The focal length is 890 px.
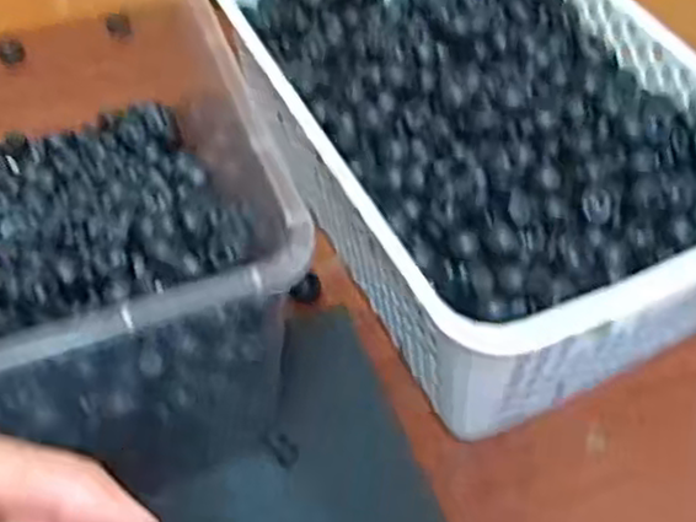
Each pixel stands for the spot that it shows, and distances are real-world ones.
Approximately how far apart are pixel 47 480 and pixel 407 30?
13.13 inches

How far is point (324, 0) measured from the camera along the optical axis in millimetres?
512

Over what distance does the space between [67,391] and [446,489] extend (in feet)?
0.580

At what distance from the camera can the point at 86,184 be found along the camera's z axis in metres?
0.518

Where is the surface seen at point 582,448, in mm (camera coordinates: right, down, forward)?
(116, 93, 438)

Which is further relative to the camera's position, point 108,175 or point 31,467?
point 108,175

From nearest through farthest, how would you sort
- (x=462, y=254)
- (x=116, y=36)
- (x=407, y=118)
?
(x=462, y=254), (x=407, y=118), (x=116, y=36)

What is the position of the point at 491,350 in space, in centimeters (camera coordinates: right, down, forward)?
(5.6, 3.5, 34.8)

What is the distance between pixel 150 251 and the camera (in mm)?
409

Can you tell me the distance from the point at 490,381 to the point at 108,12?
0.414 meters

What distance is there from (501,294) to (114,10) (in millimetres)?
401

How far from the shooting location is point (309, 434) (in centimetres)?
44.8

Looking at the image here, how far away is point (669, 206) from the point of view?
1.321 feet

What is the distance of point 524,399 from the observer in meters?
0.409

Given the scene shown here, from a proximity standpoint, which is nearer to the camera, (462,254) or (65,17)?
(462,254)

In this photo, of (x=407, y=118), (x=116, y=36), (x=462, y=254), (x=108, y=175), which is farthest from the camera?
(x=116, y=36)

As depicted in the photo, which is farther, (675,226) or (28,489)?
(675,226)

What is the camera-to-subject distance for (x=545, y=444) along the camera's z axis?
43.9 cm

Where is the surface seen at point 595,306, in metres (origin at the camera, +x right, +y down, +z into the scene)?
(0.099, 0.018, 0.351)

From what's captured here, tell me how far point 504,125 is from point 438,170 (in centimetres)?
4.0

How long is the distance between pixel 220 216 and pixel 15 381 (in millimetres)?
108

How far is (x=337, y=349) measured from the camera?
0.471 metres

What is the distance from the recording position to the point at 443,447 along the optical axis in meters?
0.439
